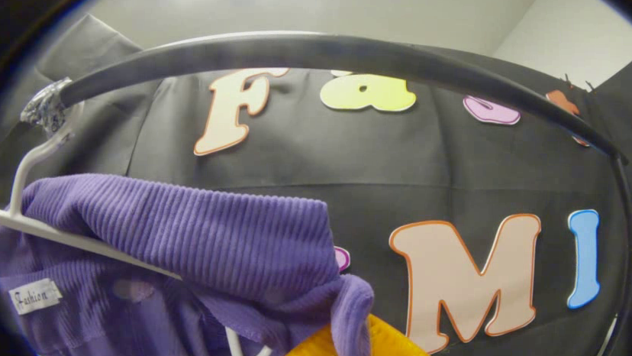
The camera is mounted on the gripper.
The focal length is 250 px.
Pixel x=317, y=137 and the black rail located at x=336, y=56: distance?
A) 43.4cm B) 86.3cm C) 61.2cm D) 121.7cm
A
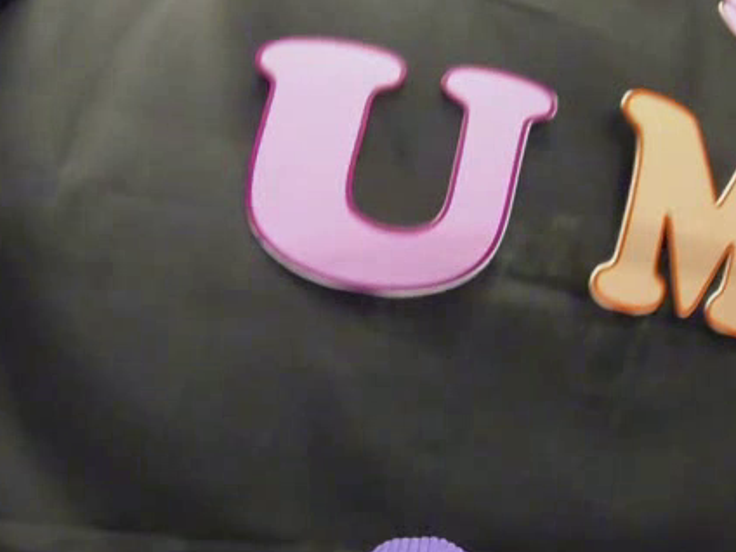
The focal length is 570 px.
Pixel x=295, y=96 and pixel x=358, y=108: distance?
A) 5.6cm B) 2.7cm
A
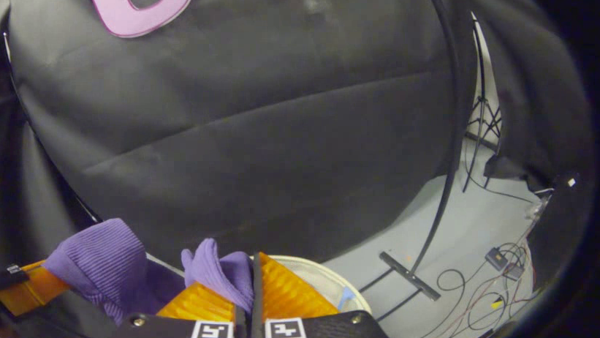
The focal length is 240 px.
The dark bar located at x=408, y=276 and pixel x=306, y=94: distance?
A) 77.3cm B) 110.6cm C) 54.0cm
A
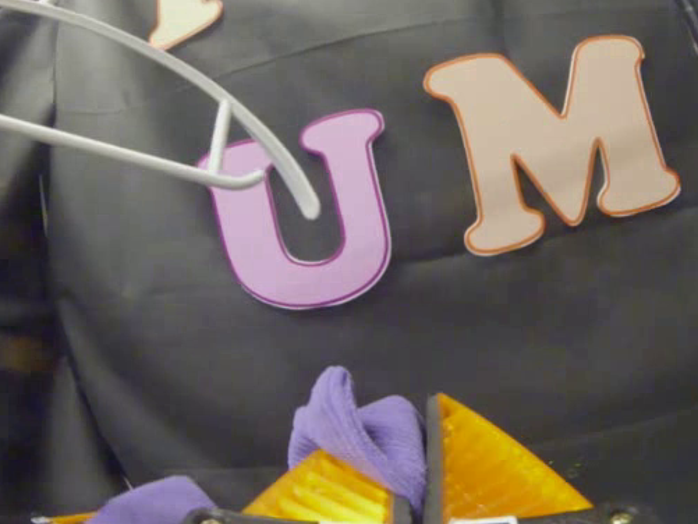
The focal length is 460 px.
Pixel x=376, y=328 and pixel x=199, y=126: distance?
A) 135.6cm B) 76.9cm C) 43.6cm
C
